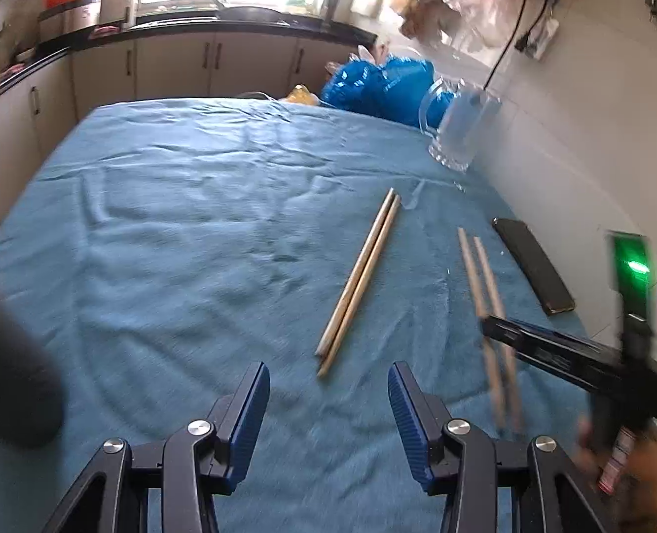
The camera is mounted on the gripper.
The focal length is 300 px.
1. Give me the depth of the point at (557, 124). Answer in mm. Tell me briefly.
Roughly 420 mm from the viewpoint.
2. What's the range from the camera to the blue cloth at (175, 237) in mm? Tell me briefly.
Somewhere near 229 mm.
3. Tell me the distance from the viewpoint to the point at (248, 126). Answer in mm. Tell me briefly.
That's 386 mm.
